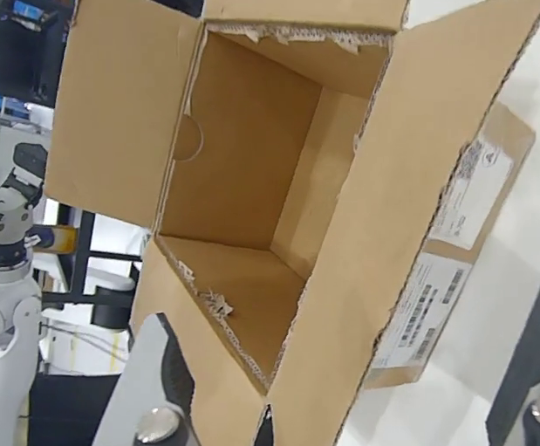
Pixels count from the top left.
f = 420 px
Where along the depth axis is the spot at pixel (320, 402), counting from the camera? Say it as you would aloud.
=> Twenty-two centimetres
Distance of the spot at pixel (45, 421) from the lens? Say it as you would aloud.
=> Ninety-two centimetres
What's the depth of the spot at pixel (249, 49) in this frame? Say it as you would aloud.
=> Fifty centimetres
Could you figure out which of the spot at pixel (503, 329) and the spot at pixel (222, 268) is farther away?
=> The spot at pixel (222, 268)
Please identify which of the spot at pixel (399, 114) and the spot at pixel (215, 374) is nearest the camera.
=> The spot at pixel (399, 114)
